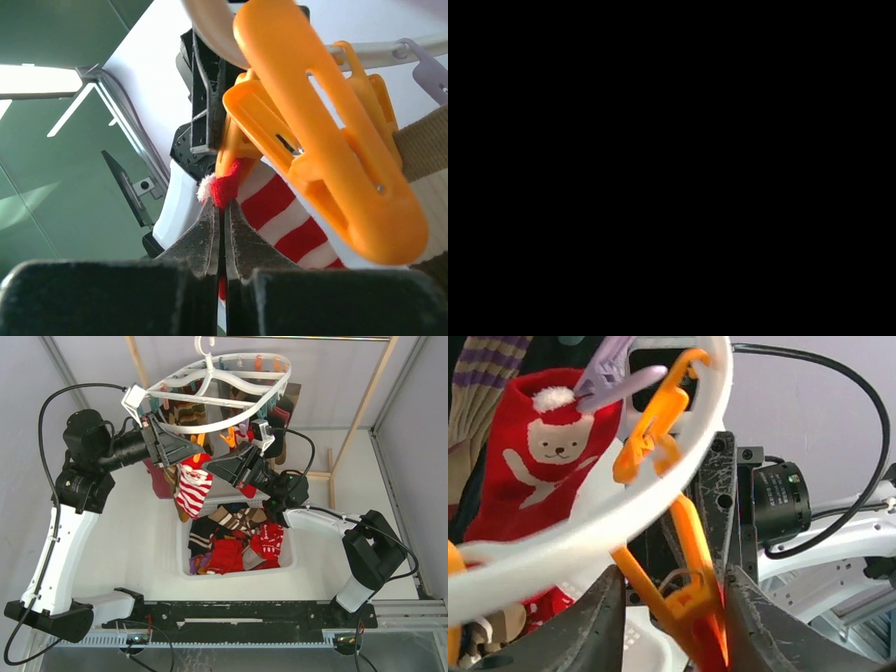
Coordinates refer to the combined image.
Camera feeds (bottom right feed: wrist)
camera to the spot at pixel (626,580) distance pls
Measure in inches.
Approximately 5.2 inches.

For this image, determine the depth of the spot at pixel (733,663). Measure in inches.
Maybe 4.4 inches.

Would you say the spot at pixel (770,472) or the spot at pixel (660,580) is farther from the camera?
The spot at pixel (770,472) is further away.

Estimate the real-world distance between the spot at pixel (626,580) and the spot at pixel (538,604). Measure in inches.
Best guess: 17.5 inches.

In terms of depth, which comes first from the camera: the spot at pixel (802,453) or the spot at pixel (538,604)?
It's the spot at pixel (538,604).

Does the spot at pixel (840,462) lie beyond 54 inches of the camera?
no

